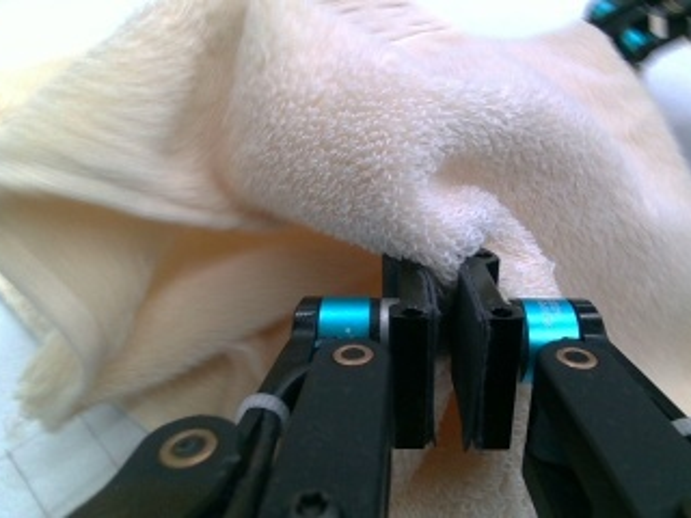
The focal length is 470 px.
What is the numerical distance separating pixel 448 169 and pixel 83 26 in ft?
0.993

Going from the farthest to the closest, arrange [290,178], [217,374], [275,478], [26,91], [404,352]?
[26,91] → [217,374] → [290,178] → [404,352] → [275,478]

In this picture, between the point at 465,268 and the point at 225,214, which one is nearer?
the point at 465,268

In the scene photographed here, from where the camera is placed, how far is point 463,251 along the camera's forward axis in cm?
10.3

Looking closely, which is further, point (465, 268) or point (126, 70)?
point (126, 70)

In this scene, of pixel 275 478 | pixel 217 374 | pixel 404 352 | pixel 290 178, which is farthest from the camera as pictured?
pixel 217 374

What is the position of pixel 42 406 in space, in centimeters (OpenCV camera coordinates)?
(-9.1, 4.5, 15.0)

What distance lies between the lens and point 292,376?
75 millimetres

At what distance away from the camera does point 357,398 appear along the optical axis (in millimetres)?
62

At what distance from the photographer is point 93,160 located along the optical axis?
113mm

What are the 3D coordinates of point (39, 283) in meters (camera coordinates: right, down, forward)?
(-0.071, 0.006, 0.116)

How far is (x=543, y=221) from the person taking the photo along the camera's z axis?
0.420ft

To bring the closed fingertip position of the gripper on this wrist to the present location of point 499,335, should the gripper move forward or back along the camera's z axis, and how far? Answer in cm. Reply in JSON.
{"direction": "back", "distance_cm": 3.5}

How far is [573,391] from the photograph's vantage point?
61 mm

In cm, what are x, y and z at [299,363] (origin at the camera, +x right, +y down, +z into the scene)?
(-0.7, 1.7, 7.8)

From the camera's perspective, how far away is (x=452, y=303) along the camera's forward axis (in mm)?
100

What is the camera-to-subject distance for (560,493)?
6.8 cm

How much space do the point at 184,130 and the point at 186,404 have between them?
0.090 m

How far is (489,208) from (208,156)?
0.073m

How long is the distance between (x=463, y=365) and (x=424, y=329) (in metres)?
0.015

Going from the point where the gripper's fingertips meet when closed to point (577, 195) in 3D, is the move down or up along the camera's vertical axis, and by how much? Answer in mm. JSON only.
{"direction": "up", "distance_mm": 26}

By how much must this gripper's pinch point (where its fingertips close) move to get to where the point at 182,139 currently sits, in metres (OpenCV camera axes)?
(-0.062, -0.038, 0.012)

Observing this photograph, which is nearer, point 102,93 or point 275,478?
point 275,478

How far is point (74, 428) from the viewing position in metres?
0.162

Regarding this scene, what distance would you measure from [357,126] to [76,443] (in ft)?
0.454

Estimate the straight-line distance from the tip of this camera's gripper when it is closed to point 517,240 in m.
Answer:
0.030

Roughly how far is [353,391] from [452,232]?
0.166ft
